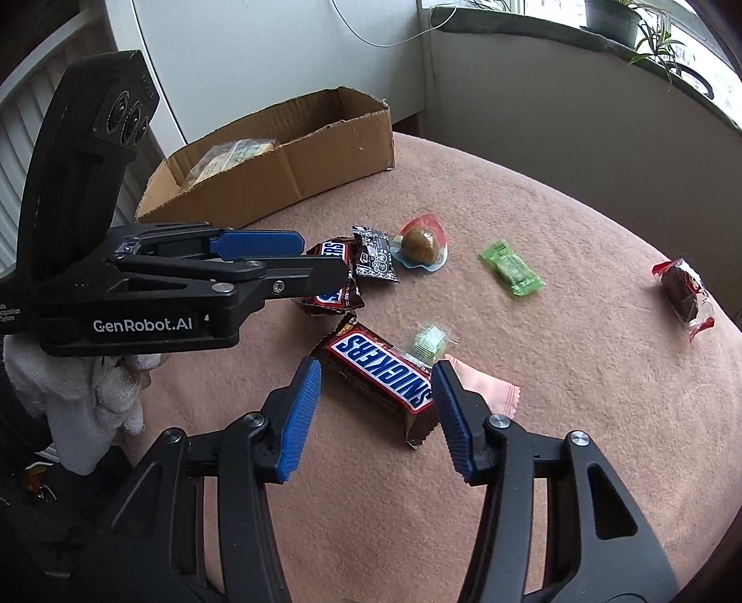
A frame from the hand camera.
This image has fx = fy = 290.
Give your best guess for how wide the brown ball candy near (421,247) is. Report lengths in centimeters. 2.6 centimeters or so.
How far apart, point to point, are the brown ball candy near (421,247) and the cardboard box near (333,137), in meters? My estimate is 0.124 meters.
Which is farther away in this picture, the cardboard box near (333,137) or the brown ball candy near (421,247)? The cardboard box is farther.
